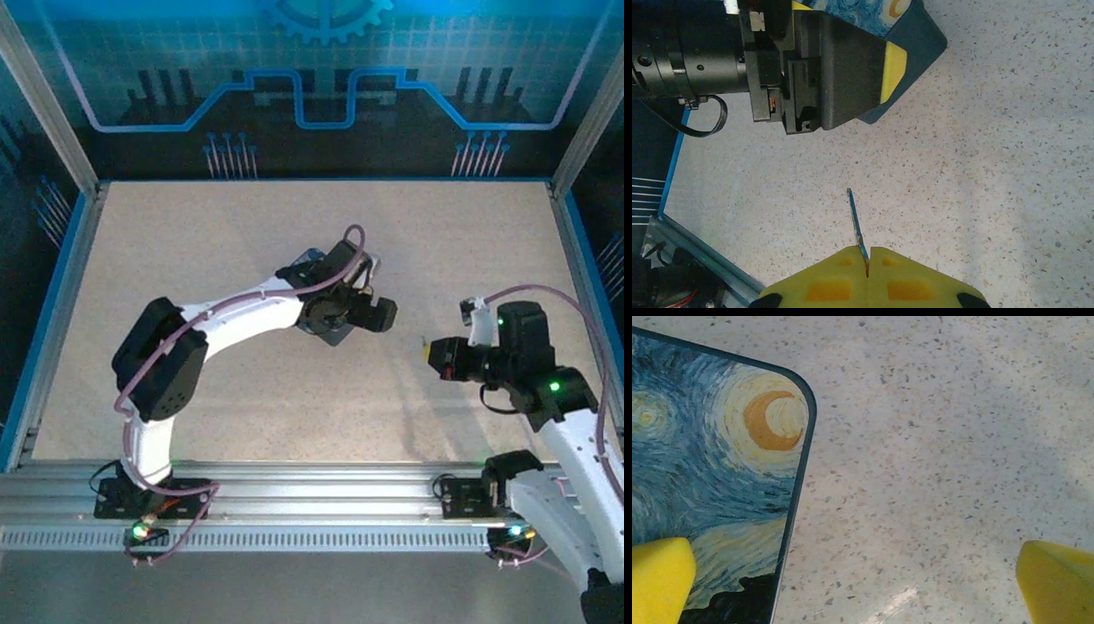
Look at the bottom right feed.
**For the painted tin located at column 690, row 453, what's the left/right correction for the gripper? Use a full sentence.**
The off-center distance of the painted tin located at column 690, row 453 from the gripper centerline is 0.049 m left.

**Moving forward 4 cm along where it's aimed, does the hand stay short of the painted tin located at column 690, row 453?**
Nope.

